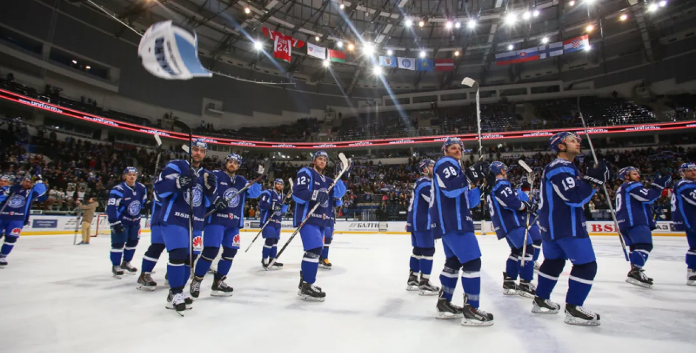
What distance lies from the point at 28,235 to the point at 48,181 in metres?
5.00

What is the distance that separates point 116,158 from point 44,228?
11.0 m

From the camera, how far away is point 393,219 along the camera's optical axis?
18094 millimetres

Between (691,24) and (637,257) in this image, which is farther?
(691,24)

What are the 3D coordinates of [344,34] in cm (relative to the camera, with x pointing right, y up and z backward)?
(-31, 1232, -2936)

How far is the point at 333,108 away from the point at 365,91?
430 centimetres

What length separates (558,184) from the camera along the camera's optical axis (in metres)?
3.26

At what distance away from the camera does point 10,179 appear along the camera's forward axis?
750 centimetres

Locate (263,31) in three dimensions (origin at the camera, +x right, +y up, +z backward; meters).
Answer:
(-6.12, 10.48, -24.39)

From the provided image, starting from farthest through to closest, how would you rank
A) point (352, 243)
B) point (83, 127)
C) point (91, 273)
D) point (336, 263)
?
point (83, 127) → point (352, 243) → point (336, 263) → point (91, 273)

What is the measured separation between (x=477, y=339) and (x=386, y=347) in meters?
0.78

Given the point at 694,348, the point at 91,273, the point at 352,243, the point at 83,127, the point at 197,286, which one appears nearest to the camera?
the point at 694,348

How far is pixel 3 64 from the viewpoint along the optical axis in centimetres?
2058

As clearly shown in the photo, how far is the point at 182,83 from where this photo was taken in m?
30.5

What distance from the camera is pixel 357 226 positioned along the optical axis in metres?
18.4

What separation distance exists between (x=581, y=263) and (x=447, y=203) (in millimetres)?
1321

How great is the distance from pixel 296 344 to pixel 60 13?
30694 millimetres

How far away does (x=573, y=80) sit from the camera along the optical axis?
3350 cm

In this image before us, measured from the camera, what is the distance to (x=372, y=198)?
20.8 m

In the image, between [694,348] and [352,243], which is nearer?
[694,348]

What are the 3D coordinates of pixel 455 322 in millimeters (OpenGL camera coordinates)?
(1045, -1423, -3299)

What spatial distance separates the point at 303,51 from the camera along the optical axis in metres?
30.9

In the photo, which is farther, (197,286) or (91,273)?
(91,273)
